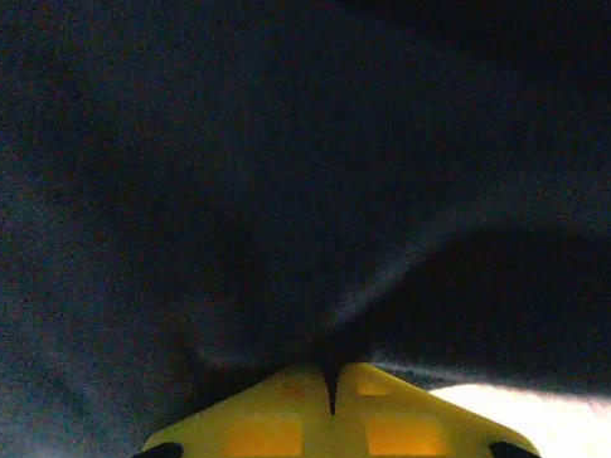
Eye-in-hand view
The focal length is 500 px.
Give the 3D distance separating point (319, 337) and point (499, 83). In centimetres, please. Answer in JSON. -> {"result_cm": 5.8}
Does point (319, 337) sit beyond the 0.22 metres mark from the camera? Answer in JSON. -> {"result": false}
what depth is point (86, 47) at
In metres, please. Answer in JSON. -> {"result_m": 0.098}
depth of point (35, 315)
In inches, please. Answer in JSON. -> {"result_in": 4.9}
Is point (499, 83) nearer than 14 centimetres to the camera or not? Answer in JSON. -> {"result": true}
